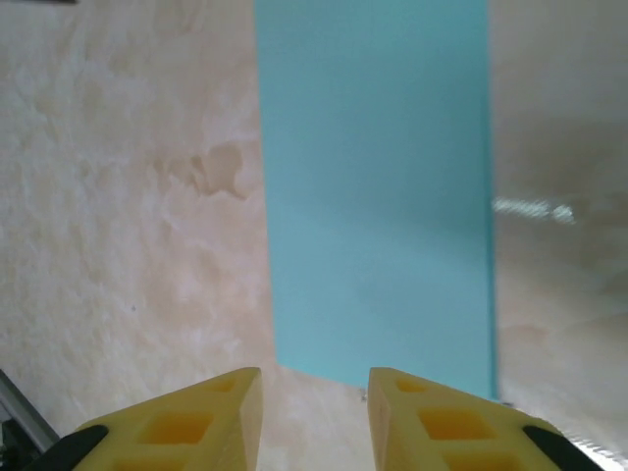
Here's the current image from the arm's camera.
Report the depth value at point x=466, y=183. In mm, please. Looks like 128 mm.
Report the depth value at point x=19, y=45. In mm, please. Looks like 329 mm.
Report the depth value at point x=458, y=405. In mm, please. Looks like 70 mm.
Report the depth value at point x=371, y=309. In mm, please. Looks like 154 mm.
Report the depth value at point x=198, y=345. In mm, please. Looks like 222 mm.
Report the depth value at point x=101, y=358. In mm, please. Looks like 297 mm.
